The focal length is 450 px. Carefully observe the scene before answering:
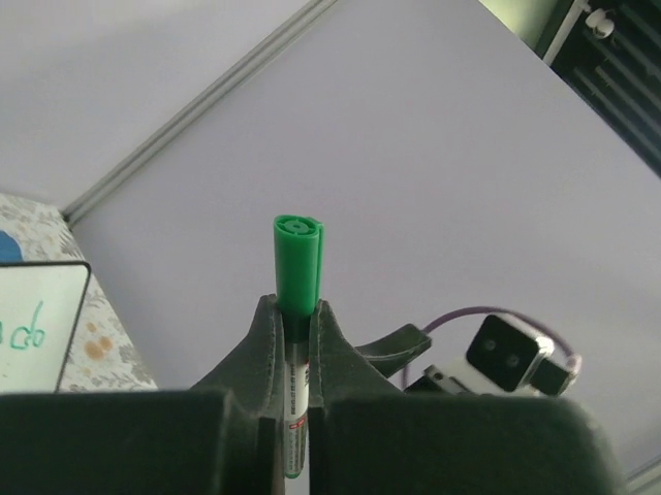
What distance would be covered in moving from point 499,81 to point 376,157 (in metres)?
0.262

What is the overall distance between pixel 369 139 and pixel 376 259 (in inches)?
9.30

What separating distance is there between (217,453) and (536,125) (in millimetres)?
903

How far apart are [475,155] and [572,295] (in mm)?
297

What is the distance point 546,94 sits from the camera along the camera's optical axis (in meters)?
0.820

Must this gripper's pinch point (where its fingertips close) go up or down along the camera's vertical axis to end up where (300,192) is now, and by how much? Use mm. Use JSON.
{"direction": "up", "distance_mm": 131}

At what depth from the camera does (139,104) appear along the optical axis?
860 mm

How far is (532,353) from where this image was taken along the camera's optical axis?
11.34 inches

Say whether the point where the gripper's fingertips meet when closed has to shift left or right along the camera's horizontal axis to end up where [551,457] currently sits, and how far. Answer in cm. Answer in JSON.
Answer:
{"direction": "right", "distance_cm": 2.5}

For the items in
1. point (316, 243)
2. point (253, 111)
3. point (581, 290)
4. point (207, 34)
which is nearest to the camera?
point (316, 243)

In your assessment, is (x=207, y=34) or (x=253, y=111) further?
(x=253, y=111)

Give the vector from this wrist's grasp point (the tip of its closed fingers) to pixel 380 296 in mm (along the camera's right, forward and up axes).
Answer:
(103, 691, -72)

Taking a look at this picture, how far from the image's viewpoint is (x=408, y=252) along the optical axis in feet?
2.750

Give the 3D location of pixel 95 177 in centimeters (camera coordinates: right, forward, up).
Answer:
(-51.7, 94.8, 15.4)

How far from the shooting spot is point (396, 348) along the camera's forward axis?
29.1 cm

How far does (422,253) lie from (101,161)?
0.692 meters

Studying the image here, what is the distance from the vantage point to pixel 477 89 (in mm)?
846

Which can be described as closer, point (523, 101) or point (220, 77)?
point (523, 101)

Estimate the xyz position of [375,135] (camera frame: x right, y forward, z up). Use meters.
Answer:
(0.087, 0.876, 0.219)

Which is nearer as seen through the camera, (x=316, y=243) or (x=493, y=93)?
(x=316, y=243)

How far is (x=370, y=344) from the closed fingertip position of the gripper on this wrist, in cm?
15.1

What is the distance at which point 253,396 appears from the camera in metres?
0.071

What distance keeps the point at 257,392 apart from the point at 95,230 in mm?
1041

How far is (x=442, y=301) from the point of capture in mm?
816

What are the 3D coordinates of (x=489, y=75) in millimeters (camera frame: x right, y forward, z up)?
(296, 845, 322)

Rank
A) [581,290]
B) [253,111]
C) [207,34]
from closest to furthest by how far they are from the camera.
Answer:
[581,290] < [207,34] < [253,111]

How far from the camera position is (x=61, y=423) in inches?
1.21
